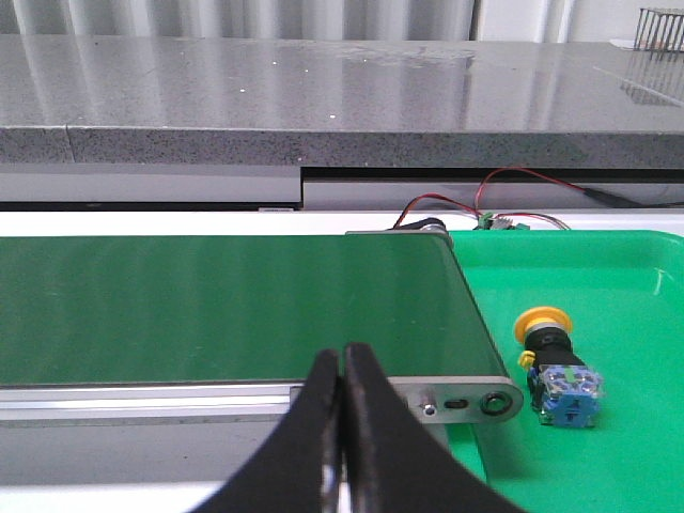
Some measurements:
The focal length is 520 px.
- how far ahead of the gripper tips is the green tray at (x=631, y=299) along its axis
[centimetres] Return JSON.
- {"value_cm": 30}
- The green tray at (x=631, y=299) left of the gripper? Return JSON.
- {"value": false}
